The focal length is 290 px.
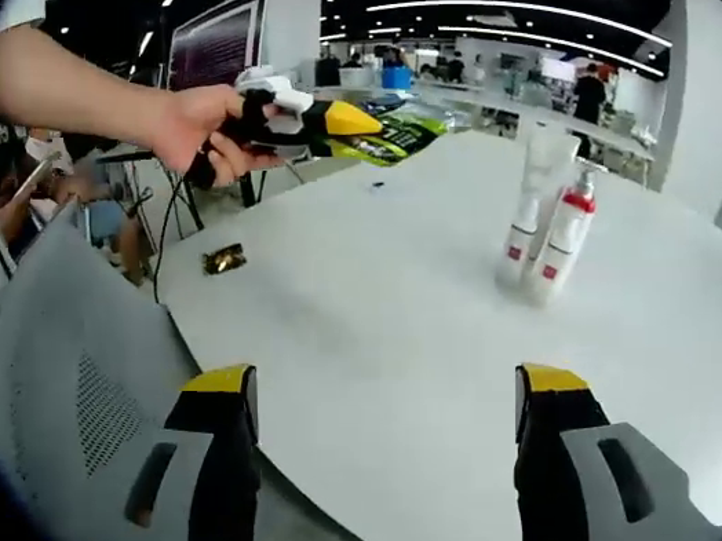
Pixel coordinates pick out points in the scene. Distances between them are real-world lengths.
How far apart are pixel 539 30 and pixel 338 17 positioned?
397.1 cm

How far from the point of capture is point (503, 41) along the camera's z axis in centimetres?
365.2

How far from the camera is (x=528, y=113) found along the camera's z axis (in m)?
1.885

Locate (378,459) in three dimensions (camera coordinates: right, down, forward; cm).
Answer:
(0.9, 14.0, 18.2)

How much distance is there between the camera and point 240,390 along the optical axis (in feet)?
0.299

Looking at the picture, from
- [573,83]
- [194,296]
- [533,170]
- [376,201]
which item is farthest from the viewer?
[573,83]

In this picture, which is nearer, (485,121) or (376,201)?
(376,201)

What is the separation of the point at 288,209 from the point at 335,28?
5.749 m

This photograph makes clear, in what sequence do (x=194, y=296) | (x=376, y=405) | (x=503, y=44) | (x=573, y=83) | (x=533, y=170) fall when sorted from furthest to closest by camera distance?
(x=503, y=44) > (x=573, y=83) > (x=194, y=296) > (x=533, y=170) > (x=376, y=405)

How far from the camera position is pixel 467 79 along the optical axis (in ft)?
13.960

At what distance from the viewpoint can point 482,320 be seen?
0.280 metres

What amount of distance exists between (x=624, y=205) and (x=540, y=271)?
0.539 meters

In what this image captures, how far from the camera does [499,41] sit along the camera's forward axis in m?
3.673

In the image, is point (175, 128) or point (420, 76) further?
point (420, 76)

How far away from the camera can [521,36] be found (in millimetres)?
3533

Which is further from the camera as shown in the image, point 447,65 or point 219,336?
point 447,65

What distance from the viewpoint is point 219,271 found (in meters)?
0.355

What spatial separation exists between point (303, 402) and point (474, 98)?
2.989 metres

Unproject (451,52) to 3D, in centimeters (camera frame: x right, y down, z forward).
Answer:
(163.0, -406.9, 414.3)

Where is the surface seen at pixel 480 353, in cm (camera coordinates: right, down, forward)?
(11.0, 8.0, 24.9)

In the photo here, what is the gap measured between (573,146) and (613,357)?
230mm

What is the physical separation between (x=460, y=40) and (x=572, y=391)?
6066 mm

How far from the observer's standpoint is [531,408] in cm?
7.3
